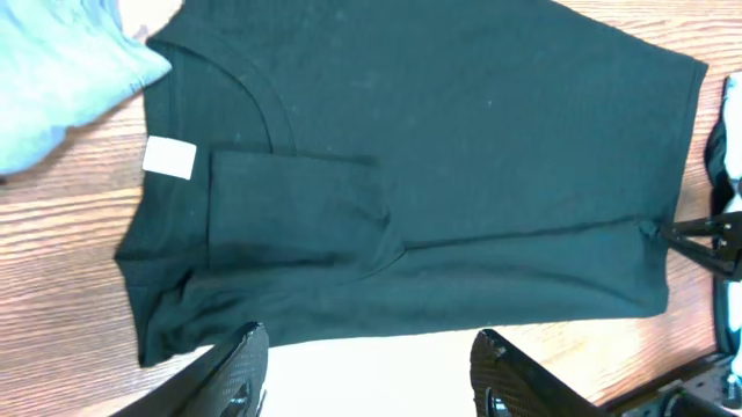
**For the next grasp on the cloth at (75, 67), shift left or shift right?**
left

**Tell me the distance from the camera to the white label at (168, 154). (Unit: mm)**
294

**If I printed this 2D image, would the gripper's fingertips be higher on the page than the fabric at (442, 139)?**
no

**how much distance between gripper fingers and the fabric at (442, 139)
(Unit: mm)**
310

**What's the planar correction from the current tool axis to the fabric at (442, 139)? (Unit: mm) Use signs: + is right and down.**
[70, 32]

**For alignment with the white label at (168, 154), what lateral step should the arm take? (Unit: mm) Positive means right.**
-160

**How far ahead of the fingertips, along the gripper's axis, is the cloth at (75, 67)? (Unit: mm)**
166

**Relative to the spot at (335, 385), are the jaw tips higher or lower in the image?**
higher

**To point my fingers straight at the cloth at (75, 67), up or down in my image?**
up

